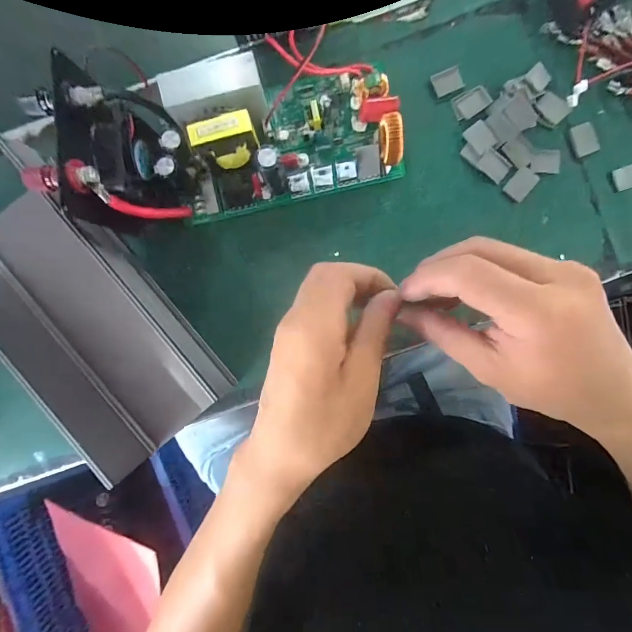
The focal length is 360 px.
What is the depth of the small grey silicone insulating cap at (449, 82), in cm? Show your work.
Edge pixels: (432, 88), (461, 76)
Actual size ≈ 2.6 cm
Size in pixels = √((461 - 432)² + (88 - 76)²) = 31 px
Distance = focal length × actual size / size in pixels = 360 × 2.6 / 31 = 30.2 cm
